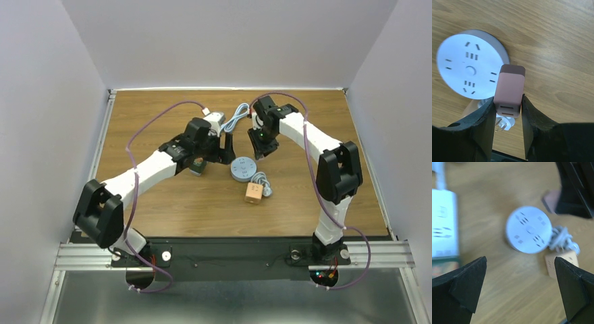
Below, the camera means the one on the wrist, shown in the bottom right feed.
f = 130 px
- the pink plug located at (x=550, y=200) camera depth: 241 millimeters.
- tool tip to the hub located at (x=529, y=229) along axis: 121 millimeters.
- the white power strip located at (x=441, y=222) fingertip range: 169 millimeters.
